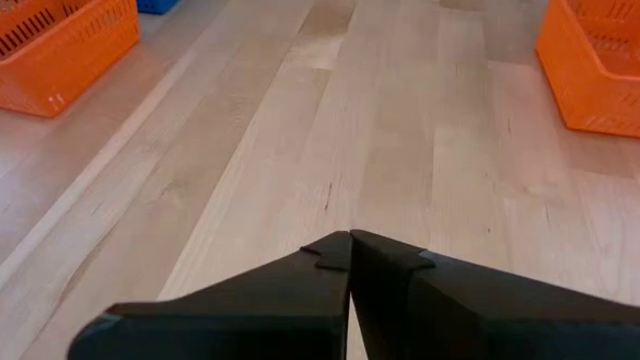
Operator: distance camera the spot at [70, 252]
Robot: 7.8 inches.
Operator: depth of the spot at [321, 128]
Robot: 10.8 inches.
Operator: How far back from the lens is the spot at [519, 53]?
Robot: 13.9 inches.
Operator: The spot at [333, 177] from the spot at [337, 173], distance?
Robot: 0.2 inches.
